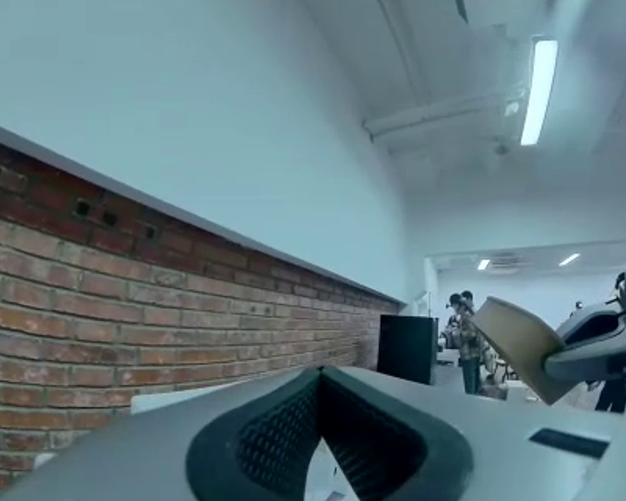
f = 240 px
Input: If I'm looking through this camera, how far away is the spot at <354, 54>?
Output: Roughly 163.8cm.
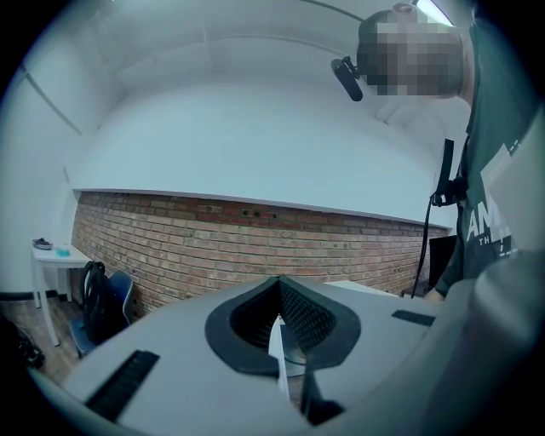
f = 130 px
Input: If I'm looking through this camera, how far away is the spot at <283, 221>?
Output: Roughly 85.7cm.
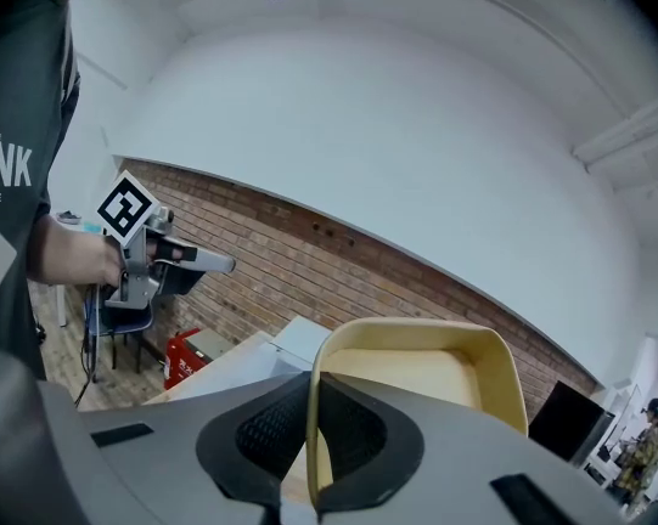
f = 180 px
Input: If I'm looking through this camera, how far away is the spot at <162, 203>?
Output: Roughly 106.1cm.
